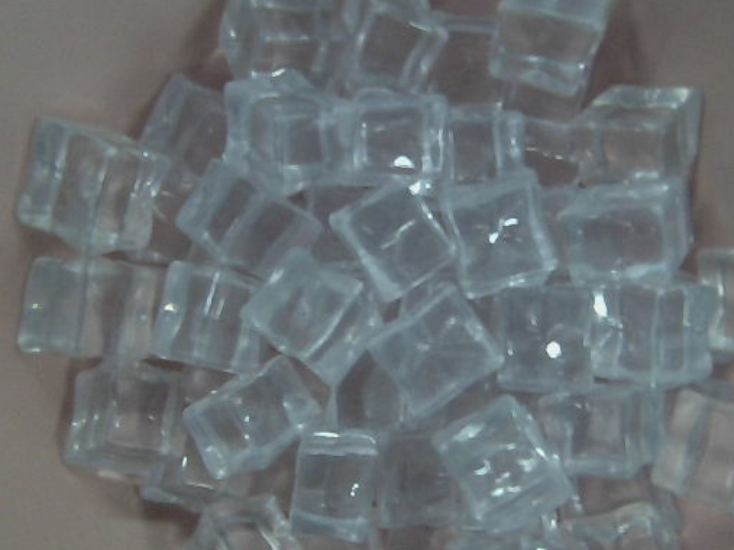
Query: What depth would a depth sensor at the camera report for the spot at column 417, row 353? Reply in plain English.
Result: Measured from the camera, the spot at column 417, row 353 is 157 mm away.
Query: Checking: how far is the spot at column 152, row 222 from my camera right now? Reply in plain English.
Result: The camera is separated from the spot at column 152, row 222 by 158 mm.
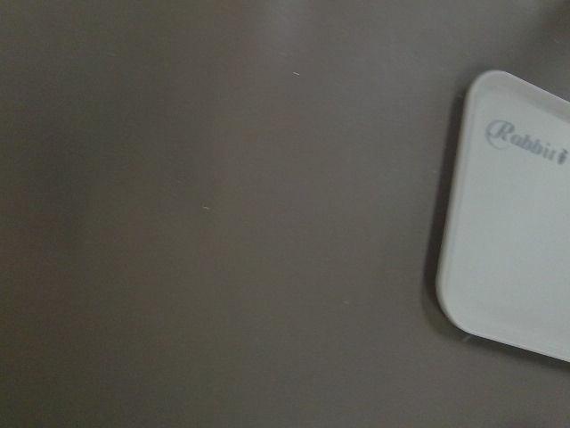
Query: What depth would a depth sensor at the camera report for the spot at column 495, row 123? Reply in plain English.
Result: Measured from the camera, the spot at column 495, row 123 is 356 mm away.
Query: Checking: how far is the spot at column 164, row 200 from my camera right now? Reply in plain English.
Result: The camera is separated from the spot at column 164, row 200 by 279 mm.
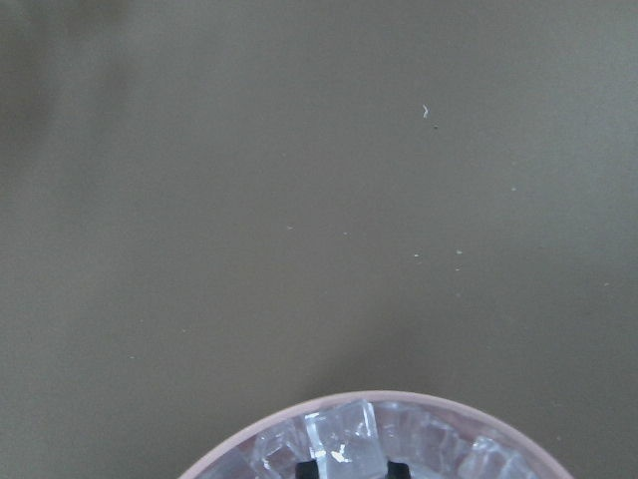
Query: What depth would a depth sensor at the camera report for the spot at column 180, row 170? Reply in plain English.
Result: Measured from the camera, the spot at column 180, row 170 is 263 mm away.
Query: Checking: how far is the spot at column 581, row 29 from my camera right now? Reply in plain English.
Result: The camera is separated from the spot at column 581, row 29 by 289 mm.
